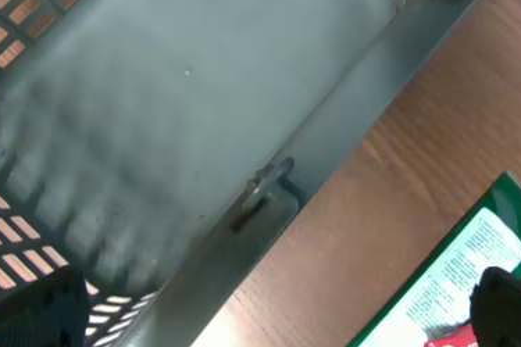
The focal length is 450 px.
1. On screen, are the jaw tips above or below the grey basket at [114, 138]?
below
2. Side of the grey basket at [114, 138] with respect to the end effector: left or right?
left
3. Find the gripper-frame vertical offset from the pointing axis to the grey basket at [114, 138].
down: 10.8 cm
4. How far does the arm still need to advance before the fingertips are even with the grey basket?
28.7 cm
